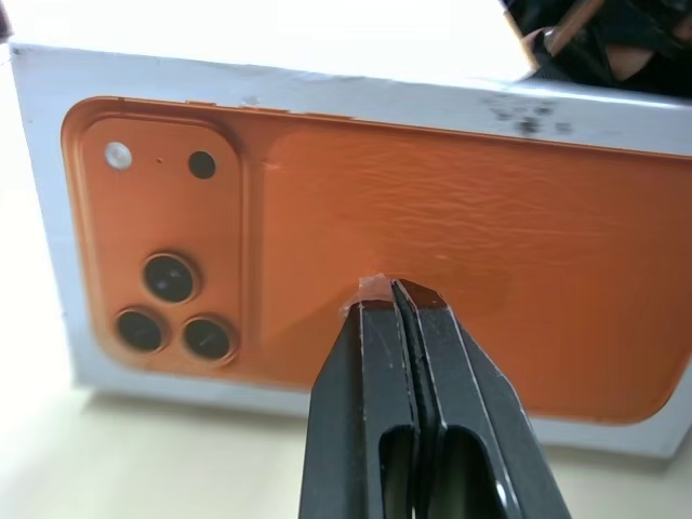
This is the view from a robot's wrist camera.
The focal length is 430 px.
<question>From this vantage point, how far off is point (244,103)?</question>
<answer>Approx. 98 millimetres.</answer>
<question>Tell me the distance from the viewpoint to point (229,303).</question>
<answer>Approx. 118 millimetres.</answer>
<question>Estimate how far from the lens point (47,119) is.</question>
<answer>Approx. 103 millimetres.</answer>
